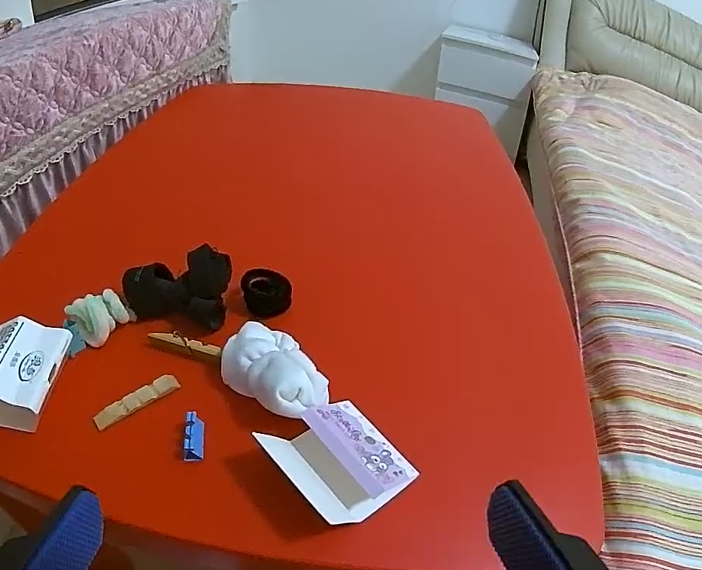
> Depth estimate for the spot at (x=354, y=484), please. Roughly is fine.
0.22 m.
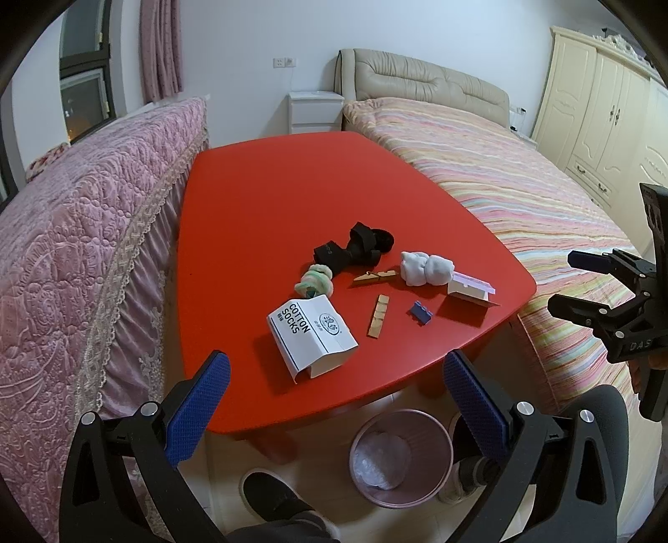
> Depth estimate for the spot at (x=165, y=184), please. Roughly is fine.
0.40 m.
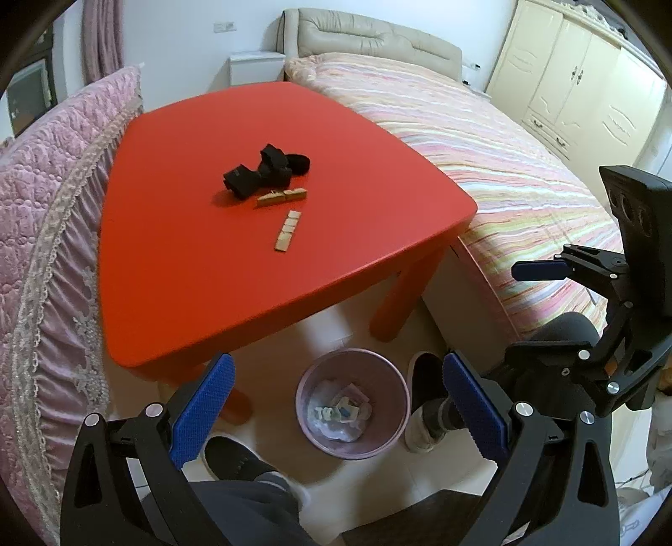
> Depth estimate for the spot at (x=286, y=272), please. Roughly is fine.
0.23 m.
